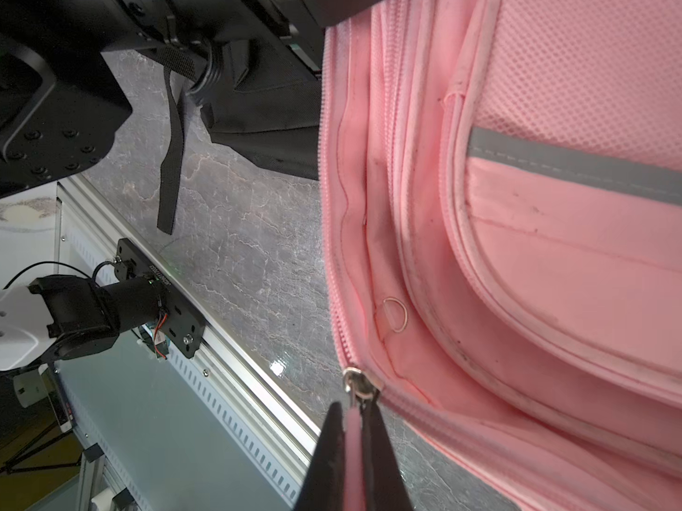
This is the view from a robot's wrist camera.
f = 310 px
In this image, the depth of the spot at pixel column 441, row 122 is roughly 10.8 centimeters.
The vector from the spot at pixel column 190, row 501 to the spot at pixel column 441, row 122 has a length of 68.5 centimeters.
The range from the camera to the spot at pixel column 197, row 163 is 38.2 centimeters.
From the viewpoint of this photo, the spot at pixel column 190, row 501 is 55.3 centimeters away.
